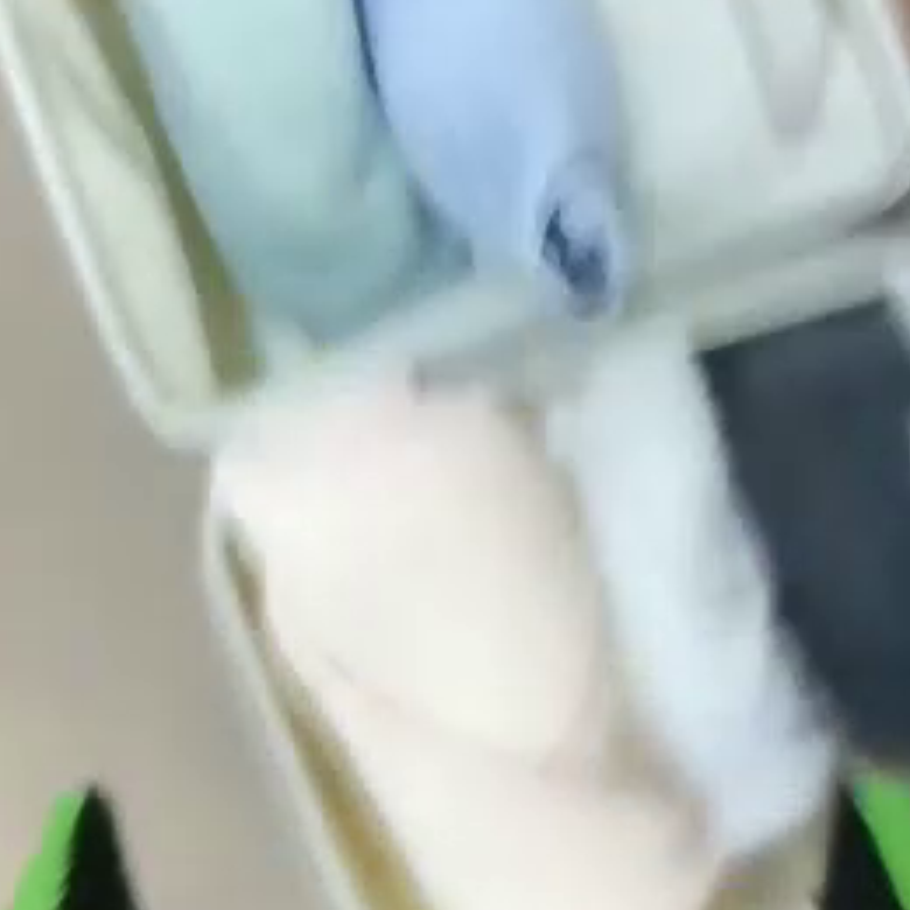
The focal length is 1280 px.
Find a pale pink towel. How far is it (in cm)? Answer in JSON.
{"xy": [407, 519], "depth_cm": 34.2}
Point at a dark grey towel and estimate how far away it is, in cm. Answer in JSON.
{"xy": [883, 607], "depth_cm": 45.8}
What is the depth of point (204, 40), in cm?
40.3
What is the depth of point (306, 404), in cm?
40.0
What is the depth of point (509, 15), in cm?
39.0
